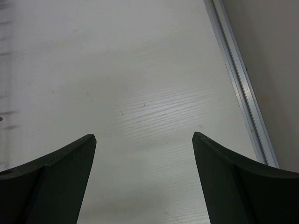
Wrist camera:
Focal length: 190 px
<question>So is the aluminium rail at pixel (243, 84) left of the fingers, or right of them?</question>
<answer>right</answer>
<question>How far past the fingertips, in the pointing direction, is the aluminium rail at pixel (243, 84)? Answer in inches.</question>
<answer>approximately 5.8 in</answer>
